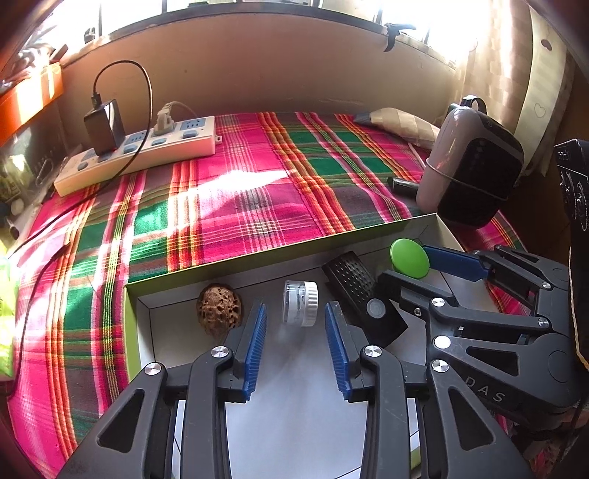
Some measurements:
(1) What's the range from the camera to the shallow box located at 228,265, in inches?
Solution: In this image, the depth of the shallow box located at 228,265 is roughly 4.9 inches.
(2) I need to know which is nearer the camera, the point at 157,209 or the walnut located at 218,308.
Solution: Between the point at 157,209 and the walnut located at 218,308, the one that comes first in depth is the walnut located at 218,308.
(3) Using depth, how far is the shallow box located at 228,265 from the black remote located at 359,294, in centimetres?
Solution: Taking depth into account, the shallow box located at 228,265 and the black remote located at 359,294 are 7.8 centimetres apart.
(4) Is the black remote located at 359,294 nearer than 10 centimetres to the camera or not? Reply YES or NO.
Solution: NO
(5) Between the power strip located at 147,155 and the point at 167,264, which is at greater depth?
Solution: Between the point at 167,264 and the power strip located at 147,155, the one that lies farther from the camera is the power strip located at 147,155.
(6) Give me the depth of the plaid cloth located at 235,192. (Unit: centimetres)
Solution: The depth of the plaid cloth located at 235,192 is 19.9 centimetres.
